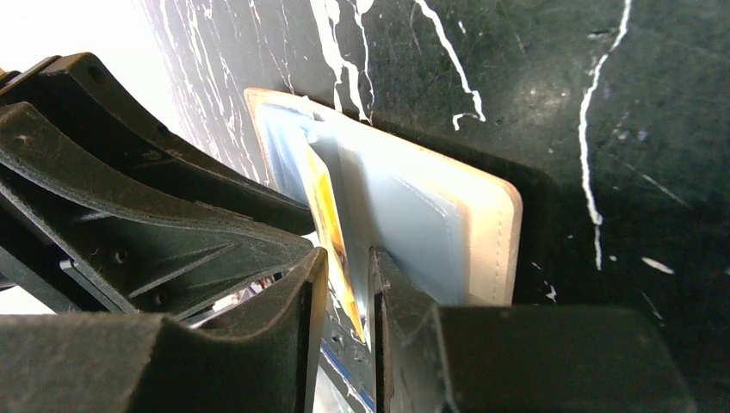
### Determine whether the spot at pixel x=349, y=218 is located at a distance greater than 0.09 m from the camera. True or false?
true

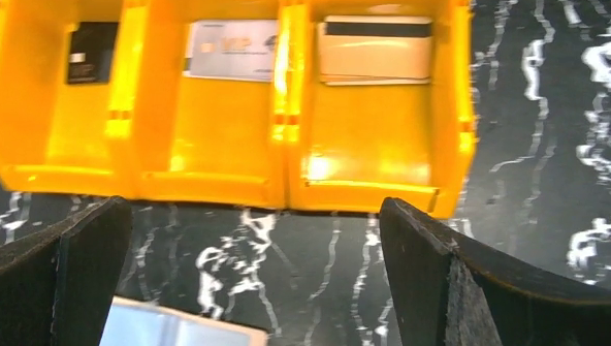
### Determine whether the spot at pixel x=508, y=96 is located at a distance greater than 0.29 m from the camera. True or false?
true

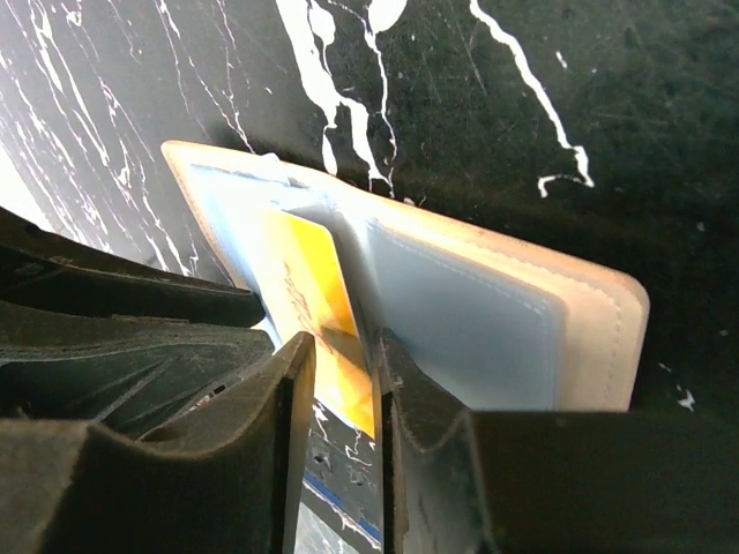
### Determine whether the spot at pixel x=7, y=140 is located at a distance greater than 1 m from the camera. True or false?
false

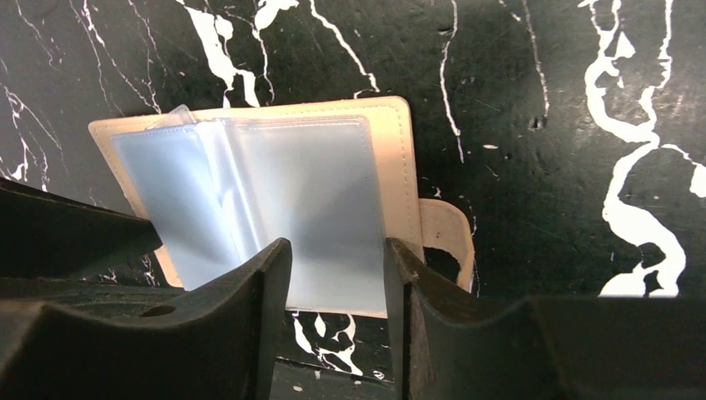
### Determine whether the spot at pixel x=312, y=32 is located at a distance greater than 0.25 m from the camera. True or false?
false

